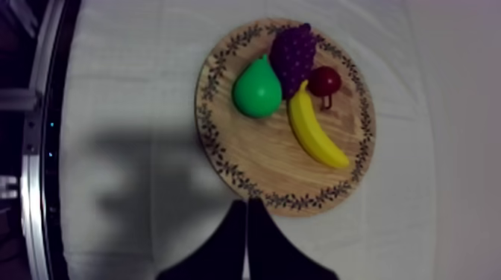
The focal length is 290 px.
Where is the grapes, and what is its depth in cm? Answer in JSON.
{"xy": [294, 53], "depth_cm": 39.2}
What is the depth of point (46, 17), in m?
0.305
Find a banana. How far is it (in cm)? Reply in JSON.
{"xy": [313, 129], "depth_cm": 39.7}
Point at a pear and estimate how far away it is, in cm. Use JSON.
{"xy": [257, 90], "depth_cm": 36.2}
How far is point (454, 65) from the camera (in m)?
0.509
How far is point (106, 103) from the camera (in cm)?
33.1
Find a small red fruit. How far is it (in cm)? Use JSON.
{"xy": [326, 81], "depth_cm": 41.9}
